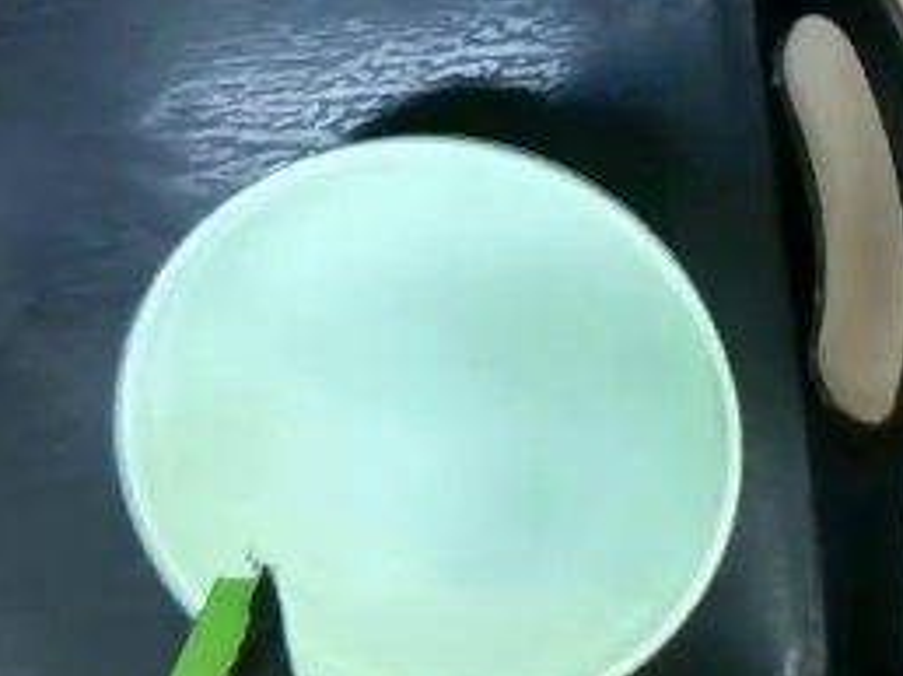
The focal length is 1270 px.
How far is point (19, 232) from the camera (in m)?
0.27
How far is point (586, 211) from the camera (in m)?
0.21
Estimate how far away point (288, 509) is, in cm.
24.1
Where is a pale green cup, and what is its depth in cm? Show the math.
Location: (421, 380)
Edges: (187, 240), (682, 619)
Apparent size = sqrt((682 - 187)**2 + (619 - 240)**2) = 623 px
Physical size ~ 11.2 cm
Depth = focal length * physical size / apparent size = 1270 * 11.2 / 623 = 22.8 cm
